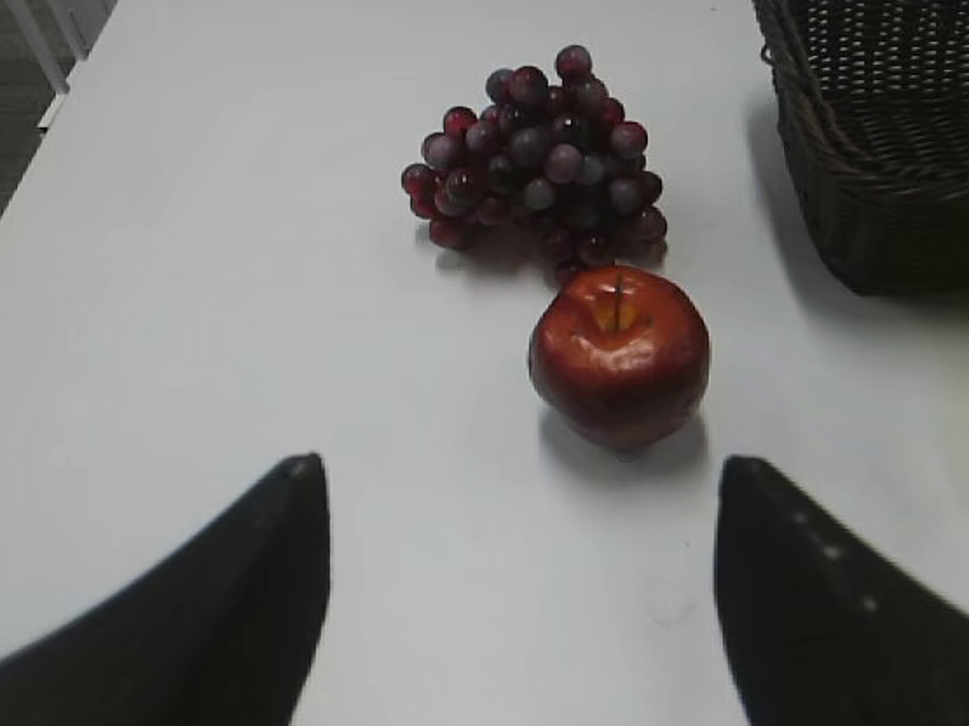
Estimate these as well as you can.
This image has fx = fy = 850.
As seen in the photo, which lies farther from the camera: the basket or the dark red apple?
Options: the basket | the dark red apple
the basket

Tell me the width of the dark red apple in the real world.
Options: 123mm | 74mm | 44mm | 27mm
74mm

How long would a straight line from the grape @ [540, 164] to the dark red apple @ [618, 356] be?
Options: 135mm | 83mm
135mm

